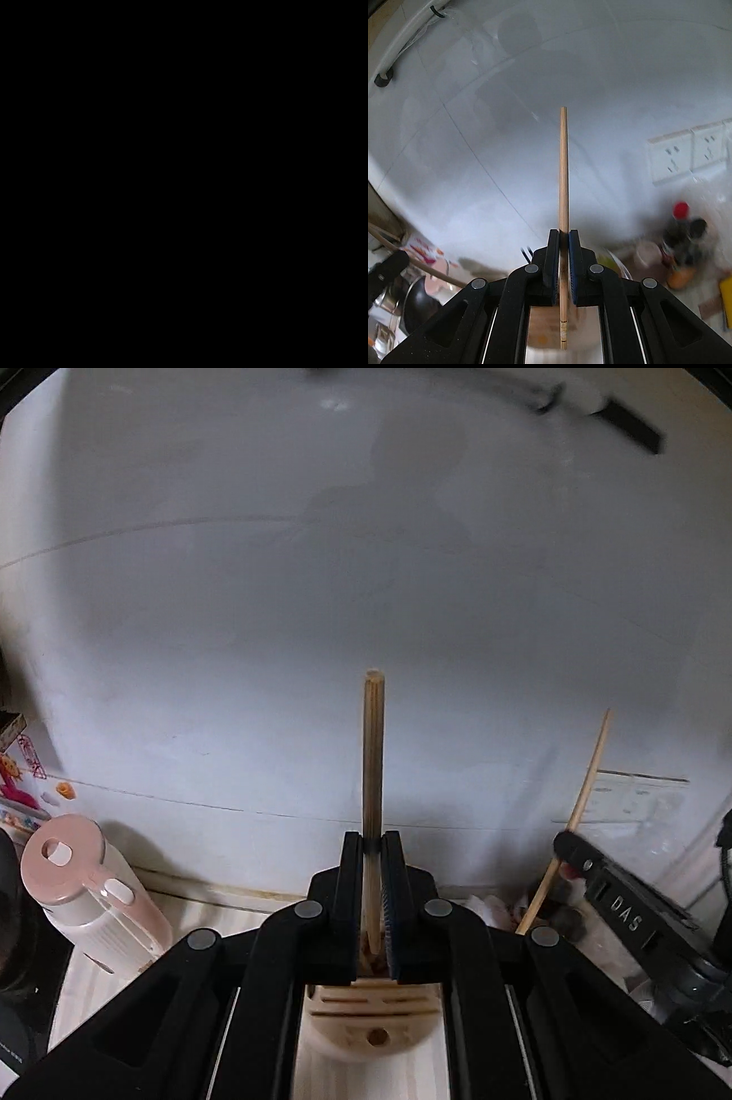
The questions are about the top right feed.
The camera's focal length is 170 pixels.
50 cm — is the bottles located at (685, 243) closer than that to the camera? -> Yes
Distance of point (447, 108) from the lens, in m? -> 0.218
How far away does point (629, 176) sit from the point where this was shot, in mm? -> 278
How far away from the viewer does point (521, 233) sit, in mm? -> 386
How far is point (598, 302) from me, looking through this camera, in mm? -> 63
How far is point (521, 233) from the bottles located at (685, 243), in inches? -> 13.8
